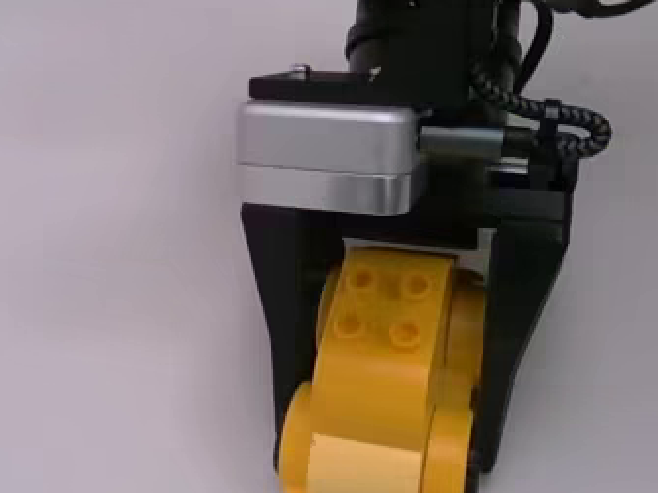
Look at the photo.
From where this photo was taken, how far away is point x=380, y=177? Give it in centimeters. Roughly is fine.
~18cm

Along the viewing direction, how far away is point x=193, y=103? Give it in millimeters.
~384mm

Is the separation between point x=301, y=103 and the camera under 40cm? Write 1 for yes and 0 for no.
1

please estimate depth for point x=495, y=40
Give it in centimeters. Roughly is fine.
~22cm

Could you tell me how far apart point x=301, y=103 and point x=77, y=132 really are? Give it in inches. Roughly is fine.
~9in

